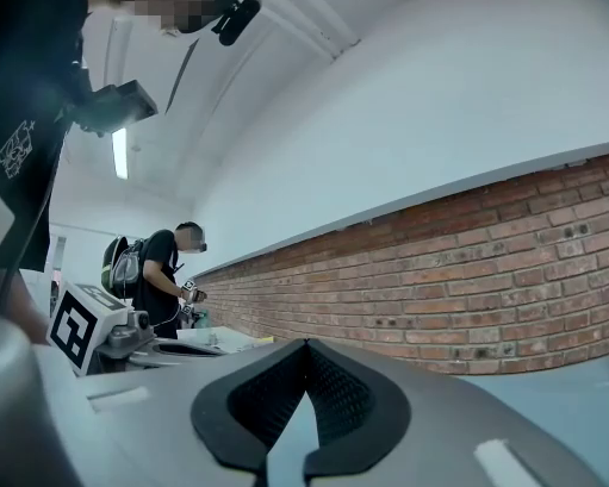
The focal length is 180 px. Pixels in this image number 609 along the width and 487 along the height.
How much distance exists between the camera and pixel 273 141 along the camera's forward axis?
4.594 ft

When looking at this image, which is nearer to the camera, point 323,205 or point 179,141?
point 323,205

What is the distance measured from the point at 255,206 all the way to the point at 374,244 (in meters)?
0.971

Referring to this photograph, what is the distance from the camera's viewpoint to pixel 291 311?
42.62 inches

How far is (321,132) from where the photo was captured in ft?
3.196

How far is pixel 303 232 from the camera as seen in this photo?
93.7 cm

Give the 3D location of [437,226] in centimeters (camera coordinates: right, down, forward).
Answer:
(50.5, -7.1, 58.8)

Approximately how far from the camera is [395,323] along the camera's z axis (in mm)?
633

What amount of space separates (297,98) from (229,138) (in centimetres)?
132.5

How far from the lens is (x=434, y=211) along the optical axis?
23.81 inches

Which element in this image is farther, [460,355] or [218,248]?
[218,248]

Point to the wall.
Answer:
(526, 278)

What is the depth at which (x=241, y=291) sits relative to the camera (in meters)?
1.627

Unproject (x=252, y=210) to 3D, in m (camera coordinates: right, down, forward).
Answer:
(-0.421, -0.271, 1.417)

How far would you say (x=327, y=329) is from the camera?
863 mm

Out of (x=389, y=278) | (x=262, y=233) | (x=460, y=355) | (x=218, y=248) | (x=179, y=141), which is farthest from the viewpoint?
(x=179, y=141)

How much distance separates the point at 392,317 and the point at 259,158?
156.9 cm

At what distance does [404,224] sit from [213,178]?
2.977 metres
